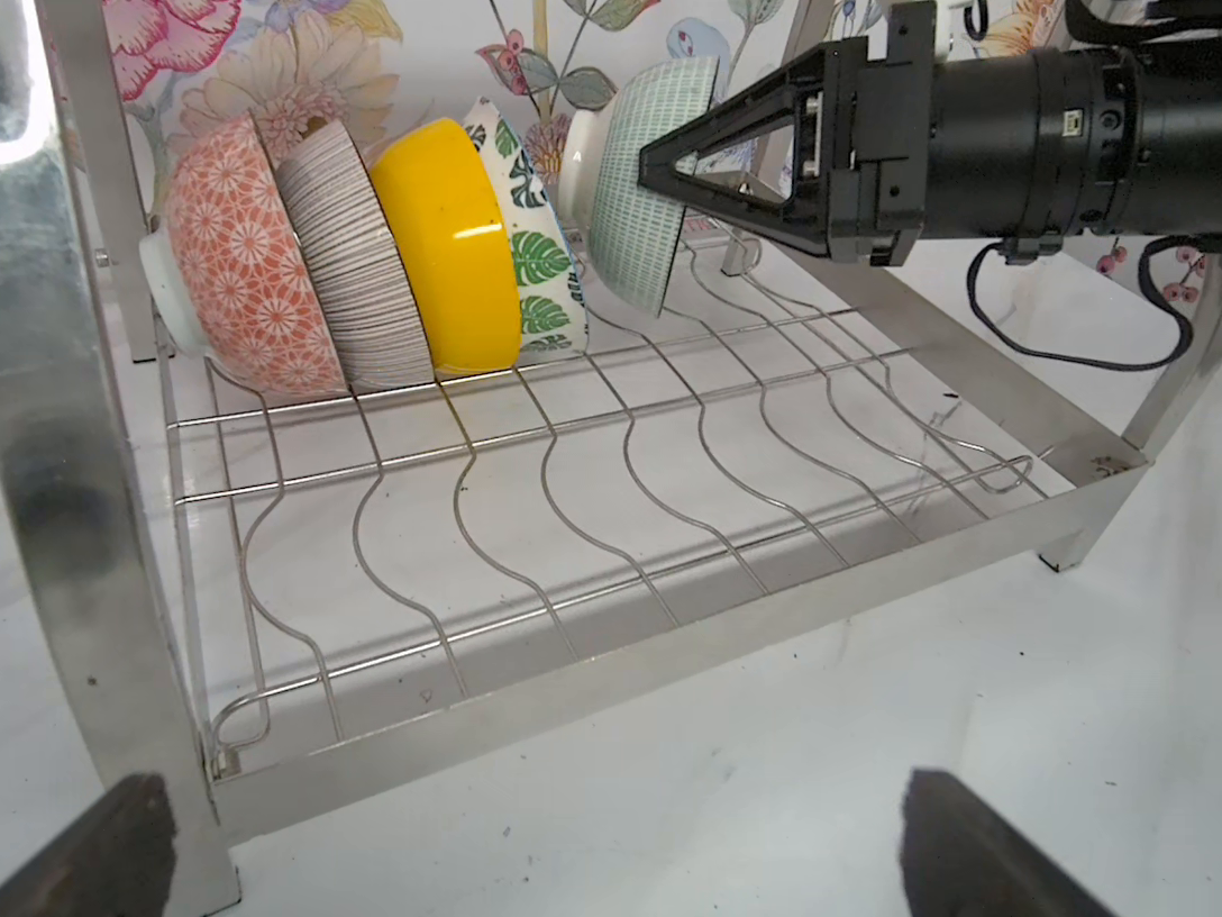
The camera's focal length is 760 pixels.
Q: Someone wants to drag the pink patterned bowl @ <230, 237> to the yellow bowl @ <432, 187>. Do they drag it right or left in the picture?
A: Right
Q: Is the yellow bowl @ <432, 187> less than 22 millimeters in width? Return a boolean.
A: False
